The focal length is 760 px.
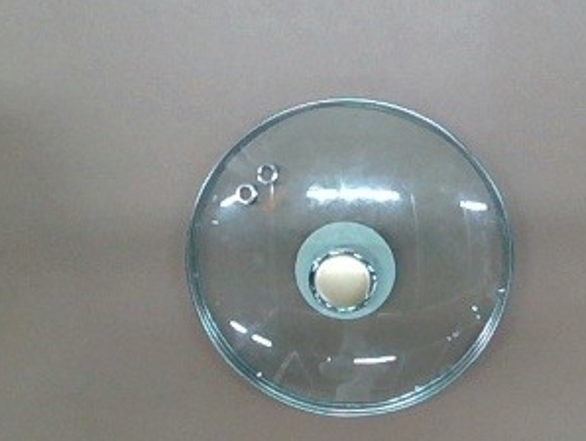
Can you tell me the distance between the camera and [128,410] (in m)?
0.604

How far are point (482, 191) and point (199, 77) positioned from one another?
0.721 ft

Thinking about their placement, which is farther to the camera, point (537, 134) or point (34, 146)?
point (34, 146)

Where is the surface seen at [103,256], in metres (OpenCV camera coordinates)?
(-0.140, 0.027, 0.584)

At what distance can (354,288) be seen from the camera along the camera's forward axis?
515 millimetres

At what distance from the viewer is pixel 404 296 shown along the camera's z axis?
0.564 meters

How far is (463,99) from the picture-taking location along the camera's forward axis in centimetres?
53.3

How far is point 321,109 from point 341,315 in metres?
0.147

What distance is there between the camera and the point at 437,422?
57.8 centimetres

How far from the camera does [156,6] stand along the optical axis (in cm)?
54.6

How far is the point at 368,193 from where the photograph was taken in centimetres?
55.3

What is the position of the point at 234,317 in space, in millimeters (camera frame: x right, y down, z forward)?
(-42, 73, 582)

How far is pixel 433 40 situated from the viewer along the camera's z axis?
0.528 meters

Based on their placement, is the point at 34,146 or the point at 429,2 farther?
the point at 34,146

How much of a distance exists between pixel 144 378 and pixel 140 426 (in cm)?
3.9

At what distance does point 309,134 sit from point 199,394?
217mm

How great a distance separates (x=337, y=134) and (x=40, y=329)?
27.2 cm

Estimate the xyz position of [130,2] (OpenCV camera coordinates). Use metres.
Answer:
(-0.114, -0.154, 0.548)

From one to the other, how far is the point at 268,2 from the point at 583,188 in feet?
0.856

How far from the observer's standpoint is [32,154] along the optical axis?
0.576 metres

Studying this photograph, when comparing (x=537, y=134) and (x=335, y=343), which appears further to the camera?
(x=335, y=343)
